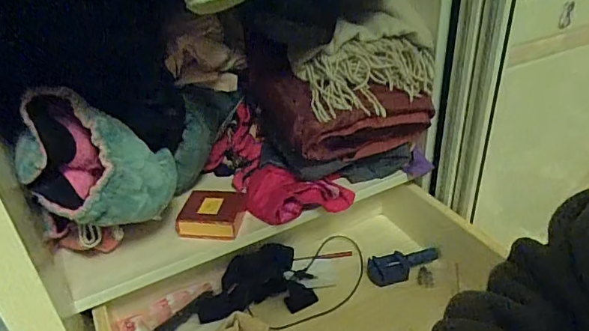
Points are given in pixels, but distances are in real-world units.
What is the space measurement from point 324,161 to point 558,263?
37.4cm

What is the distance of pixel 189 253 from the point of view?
2.059 feet

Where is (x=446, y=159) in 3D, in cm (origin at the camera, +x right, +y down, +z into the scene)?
(22.8, -1.0, 70.0)

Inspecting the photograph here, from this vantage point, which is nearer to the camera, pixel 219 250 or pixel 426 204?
pixel 219 250

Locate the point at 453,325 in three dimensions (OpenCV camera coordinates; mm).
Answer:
(107, 107, 312)

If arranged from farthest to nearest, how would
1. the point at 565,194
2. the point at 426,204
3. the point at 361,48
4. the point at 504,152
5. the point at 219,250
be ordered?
the point at 565,194, the point at 504,152, the point at 426,204, the point at 361,48, the point at 219,250

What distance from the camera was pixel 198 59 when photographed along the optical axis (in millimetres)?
675

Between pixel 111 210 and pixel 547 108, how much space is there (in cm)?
113.6

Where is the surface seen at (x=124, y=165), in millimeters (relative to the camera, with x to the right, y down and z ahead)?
(-176, 0, 485)

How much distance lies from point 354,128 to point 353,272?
0.246 meters

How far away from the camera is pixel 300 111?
0.569 meters

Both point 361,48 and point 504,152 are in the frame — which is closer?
point 361,48

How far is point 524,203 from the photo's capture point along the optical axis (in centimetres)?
129.3

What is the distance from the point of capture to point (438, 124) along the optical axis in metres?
0.696

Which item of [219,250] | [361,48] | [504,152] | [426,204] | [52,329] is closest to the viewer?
[52,329]

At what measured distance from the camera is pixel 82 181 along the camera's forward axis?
1.656ft

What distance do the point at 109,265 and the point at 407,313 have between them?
0.415 m

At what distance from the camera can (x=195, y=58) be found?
2.181 feet

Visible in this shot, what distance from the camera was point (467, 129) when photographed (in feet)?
2.134

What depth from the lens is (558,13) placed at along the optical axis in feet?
2.022

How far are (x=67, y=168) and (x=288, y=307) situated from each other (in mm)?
360

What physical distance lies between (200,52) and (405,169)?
357 millimetres

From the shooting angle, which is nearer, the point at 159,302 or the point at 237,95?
the point at 159,302
